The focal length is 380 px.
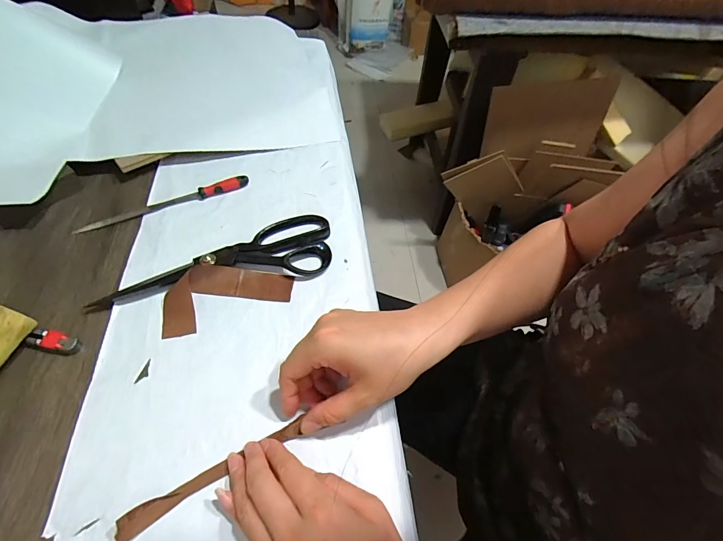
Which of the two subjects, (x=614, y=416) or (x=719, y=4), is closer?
(x=614, y=416)

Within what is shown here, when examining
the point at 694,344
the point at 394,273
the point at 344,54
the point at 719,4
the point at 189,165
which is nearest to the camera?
the point at 694,344

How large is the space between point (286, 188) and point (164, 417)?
27.9 cm

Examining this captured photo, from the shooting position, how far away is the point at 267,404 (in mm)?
322

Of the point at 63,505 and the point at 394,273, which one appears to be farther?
the point at 394,273

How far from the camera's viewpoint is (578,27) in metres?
0.80

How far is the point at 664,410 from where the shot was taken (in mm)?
201

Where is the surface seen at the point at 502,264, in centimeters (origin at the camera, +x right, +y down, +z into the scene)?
(13.1, -0.6, 35.0)

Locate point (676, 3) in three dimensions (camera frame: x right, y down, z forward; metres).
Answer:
(0.666, -0.565, 0.795)

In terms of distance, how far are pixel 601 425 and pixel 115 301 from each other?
413mm

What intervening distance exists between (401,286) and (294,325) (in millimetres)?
946

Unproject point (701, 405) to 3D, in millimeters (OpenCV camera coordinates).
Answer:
(168, 67, 186)

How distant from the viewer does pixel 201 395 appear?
0.32 m

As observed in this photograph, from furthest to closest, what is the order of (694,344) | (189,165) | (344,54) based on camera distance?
(344,54)
(189,165)
(694,344)

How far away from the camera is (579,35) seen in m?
0.80

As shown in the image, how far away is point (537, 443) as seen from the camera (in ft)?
1.05

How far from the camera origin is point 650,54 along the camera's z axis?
840 mm

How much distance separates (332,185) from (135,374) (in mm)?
301

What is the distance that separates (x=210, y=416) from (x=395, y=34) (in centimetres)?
241.9

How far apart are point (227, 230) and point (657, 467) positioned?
0.41 meters

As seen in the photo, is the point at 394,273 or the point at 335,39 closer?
the point at 394,273

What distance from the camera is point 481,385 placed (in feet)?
1.47

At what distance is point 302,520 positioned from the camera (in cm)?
23.1
